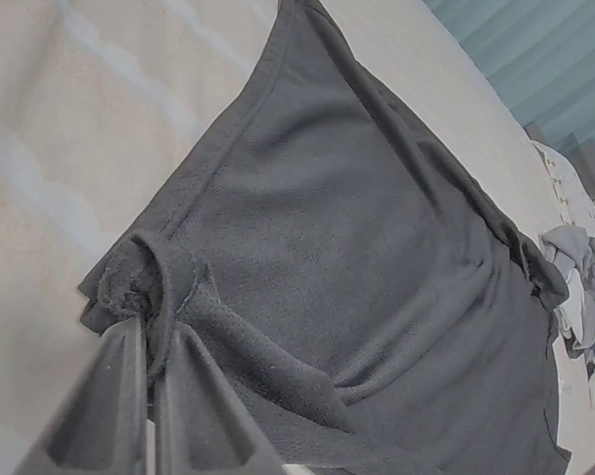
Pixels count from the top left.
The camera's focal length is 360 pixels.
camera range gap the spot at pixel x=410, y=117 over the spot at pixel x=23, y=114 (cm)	25.5
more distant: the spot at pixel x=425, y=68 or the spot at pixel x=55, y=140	spot at pixel x=425, y=68
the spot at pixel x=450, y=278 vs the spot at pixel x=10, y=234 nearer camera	spot at pixel x=10, y=234
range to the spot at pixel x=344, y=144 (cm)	25.7
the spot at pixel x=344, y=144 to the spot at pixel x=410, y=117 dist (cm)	13.5
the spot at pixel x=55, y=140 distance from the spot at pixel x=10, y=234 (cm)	4.1
